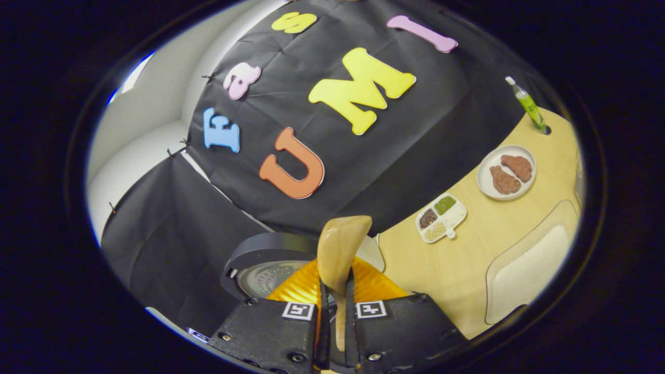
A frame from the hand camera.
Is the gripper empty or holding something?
Holding something
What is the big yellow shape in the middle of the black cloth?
A letter M
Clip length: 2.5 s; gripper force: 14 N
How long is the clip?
The clip is 2.5 s long.
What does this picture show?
A fisheye view of a gripper with a wooden utensil, near a pan and a table with food dishes, with colorful letters on a black cloth behind.
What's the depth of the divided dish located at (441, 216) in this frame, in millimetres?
around 449 mm
